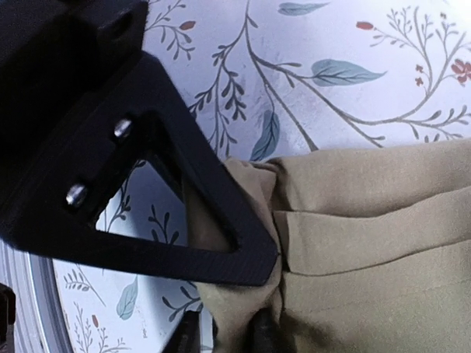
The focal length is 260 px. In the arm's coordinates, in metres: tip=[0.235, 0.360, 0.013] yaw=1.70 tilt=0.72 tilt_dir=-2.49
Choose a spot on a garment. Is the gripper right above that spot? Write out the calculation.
Garment: pixel (366, 291)
Spot straight below the gripper: (227, 319)
Error right in the picture ≈ 0.051 m
Error up in the picture ≈ 0.014 m
Picture right, in the arm's axes = (cos(yaw), sin(yaw)) = (cos(1.70), sin(1.70)) = (-0.129, 0.992)
Picture up, in the arm's axes = (-sin(yaw), cos(yaw)) = (-0.992, -0.129)
Move = error right × picture right + error up × picture up = 0.051 × (-0.129, 0.992) + 0.014 × (-0.992, -0.129) = (-0.020, 0.049) m
Target = tip + move = (0.235, 0.360) + (-0.020, 0.049) = (0.215, 0.409) m
Length of the move = √((-0.020)² + 0.049²) = 0.053 m
Lined up (within 0.02 m)? 0.053 ≥ 0.02, so no
